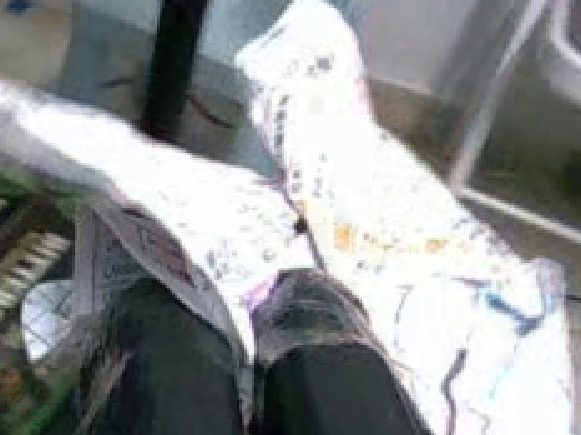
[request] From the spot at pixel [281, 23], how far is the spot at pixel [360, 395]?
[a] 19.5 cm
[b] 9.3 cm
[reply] [b] 9.3 cm
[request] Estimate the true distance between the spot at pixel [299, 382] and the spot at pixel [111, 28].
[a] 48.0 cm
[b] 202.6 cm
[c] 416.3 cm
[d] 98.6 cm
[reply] [d] 98.6 cm
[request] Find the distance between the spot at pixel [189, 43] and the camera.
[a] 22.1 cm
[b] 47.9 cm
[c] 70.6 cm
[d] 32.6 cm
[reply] [c] 70.6 cm
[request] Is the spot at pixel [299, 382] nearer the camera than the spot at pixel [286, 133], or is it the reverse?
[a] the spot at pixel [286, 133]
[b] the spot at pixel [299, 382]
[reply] [b] the spot at pixel [299, 382]
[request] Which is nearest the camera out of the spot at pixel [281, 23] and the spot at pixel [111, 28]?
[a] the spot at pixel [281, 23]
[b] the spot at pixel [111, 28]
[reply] [a] the spot at pixel [281, 23]
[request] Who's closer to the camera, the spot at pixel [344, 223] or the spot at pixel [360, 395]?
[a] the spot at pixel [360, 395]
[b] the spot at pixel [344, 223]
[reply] [a] the spot at pixel [360, 395]
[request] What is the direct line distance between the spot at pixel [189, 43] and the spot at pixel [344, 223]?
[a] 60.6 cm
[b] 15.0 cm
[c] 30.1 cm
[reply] [a] 60.6 cm
